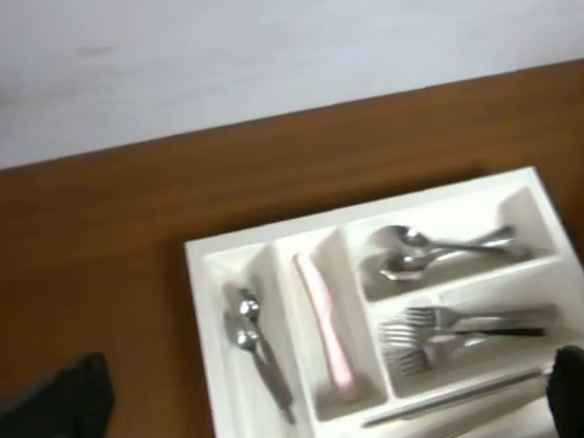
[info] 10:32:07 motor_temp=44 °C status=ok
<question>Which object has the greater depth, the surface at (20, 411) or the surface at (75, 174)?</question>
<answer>surface at (75, 174)</answer>
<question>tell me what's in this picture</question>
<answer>a white cutlery tray with spoons, forks and a pink utensil in its compartments sits on a brown wooden surface, with dark gripper tips at the lower edges.</answer>
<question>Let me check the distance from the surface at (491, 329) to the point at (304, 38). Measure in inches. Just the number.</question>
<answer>16.0</answer>
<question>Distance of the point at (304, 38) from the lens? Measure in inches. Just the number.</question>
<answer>21.3</answer>
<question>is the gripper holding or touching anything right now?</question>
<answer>no, it doesn't look like it's holding or touching anything.</answer>
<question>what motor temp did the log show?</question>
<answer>the log showed a motor temp of 44 °c.</answer>
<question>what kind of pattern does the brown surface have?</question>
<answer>wood grain</answer>
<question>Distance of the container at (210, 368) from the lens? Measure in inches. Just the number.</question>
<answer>19.1</answer>
